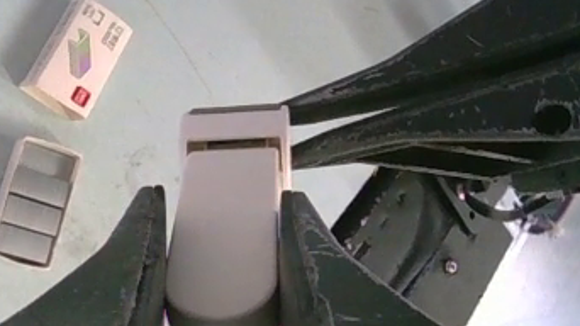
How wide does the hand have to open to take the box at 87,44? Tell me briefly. I'd put it at 1.3 inches.
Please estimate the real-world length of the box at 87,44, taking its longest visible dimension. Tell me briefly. Approximately 2.2 inches.
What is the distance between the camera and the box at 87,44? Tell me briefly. 13.9 inches.
